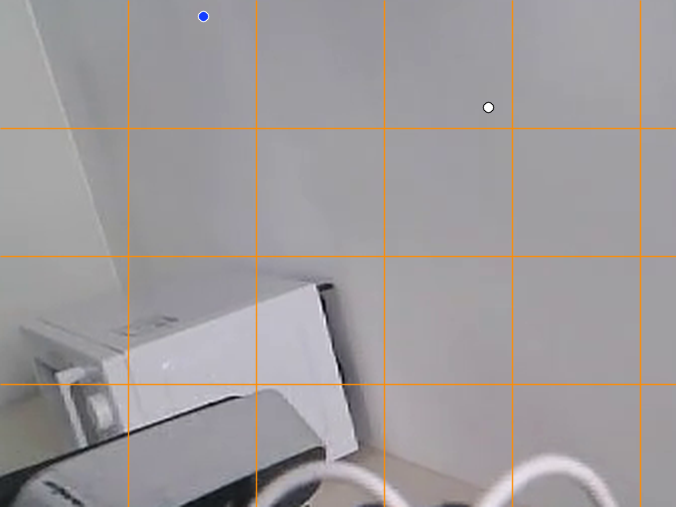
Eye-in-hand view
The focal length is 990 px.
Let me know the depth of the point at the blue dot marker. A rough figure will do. about 1.4 metres
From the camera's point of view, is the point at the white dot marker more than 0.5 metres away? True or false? true
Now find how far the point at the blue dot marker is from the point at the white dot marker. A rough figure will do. about 0.6 metres
